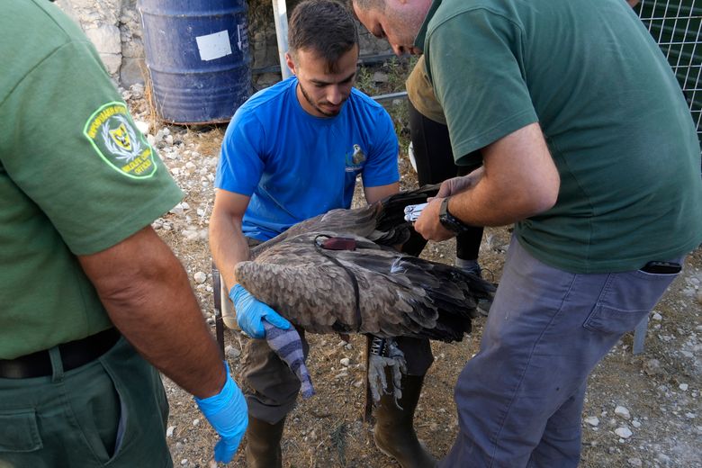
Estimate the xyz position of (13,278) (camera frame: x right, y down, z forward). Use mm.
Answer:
(-749, 99, 1347)

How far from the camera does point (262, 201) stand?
2.87 m

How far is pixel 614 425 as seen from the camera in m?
3.10

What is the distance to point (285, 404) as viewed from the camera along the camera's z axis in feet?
8.36

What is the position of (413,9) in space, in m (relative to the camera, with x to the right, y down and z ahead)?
(0.20, -0.72, 1.95)

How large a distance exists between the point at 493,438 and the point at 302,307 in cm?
82

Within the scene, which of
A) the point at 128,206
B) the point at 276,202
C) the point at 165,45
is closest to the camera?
the point at 128,206

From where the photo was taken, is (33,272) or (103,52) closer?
(33,272)

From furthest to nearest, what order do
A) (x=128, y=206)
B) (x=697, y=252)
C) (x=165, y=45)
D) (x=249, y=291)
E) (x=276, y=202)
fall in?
1. (x=165, y=45)
2. (x=697, y=252)
3. (x=276, y=202)
4. (x=249, y=291)
5. (x=128, y=206)

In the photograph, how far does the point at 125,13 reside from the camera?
6.14m

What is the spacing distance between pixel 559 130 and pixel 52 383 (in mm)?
1531

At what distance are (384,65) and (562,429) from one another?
16.0ft

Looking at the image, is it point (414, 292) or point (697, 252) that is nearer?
point (414, 292)

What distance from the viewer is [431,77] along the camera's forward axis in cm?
185

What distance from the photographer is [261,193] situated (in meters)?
2.85

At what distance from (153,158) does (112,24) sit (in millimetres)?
5423

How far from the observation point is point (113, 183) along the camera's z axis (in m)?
1.28

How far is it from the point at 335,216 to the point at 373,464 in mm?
1251

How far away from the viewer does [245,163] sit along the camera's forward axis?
8.49 ft

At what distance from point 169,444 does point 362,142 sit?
69.2 inches

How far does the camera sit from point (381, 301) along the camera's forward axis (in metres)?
2.23

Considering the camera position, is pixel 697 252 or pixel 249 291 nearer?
pixel 249 291

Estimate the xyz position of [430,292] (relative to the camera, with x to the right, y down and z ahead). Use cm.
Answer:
(30, 22, 227)
